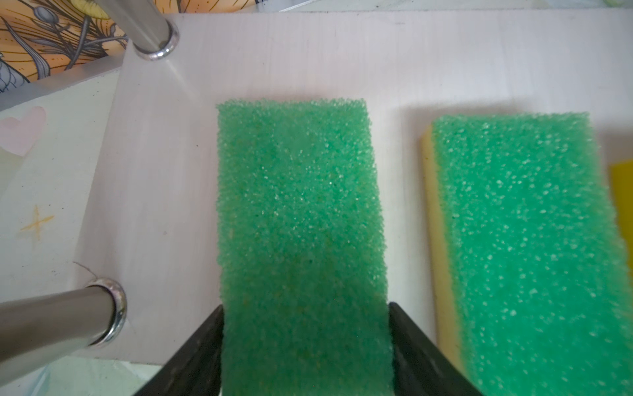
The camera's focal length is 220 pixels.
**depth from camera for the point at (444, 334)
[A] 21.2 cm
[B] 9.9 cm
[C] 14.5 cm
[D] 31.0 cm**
B

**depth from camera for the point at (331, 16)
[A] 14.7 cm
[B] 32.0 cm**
A

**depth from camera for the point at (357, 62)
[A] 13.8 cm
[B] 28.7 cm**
A

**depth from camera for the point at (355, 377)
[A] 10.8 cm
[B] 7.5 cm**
B

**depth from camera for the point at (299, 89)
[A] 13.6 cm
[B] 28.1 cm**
A

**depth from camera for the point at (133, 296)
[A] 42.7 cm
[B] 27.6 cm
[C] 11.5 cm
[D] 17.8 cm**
C

